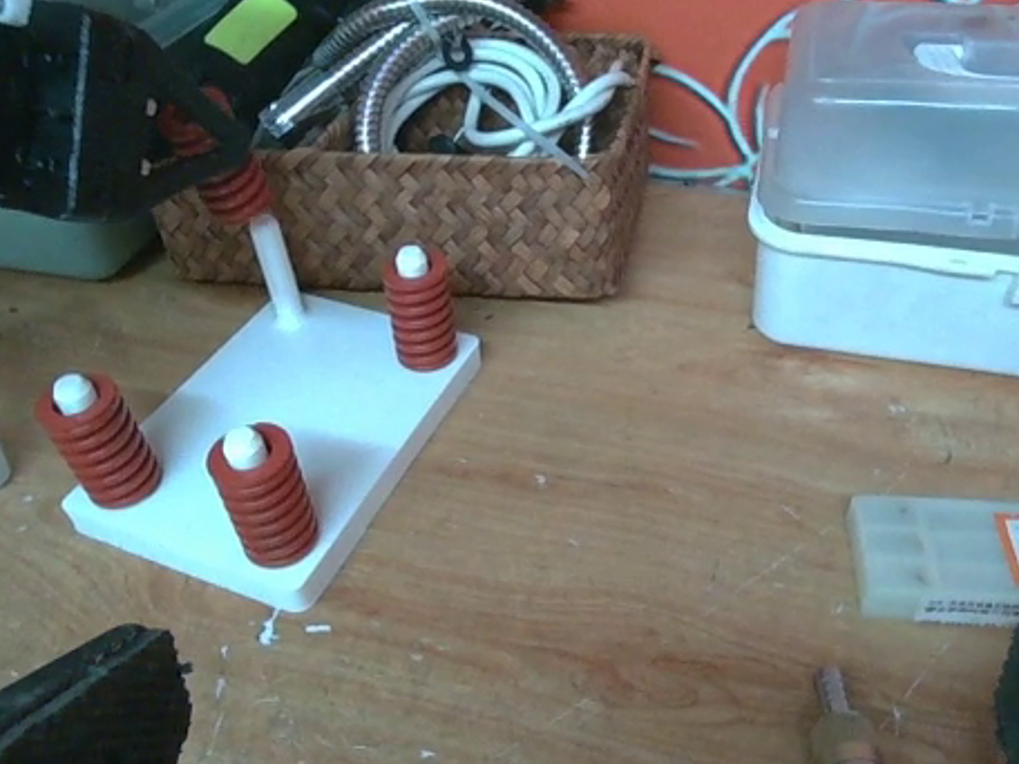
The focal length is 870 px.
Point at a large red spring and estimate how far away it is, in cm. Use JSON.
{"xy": [86, 414], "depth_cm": 32.7}
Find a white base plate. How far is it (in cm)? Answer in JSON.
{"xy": [329, 380], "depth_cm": 41.4}
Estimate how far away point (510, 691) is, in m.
0.31
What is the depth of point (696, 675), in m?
0.32
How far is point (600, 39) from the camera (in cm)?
55.8
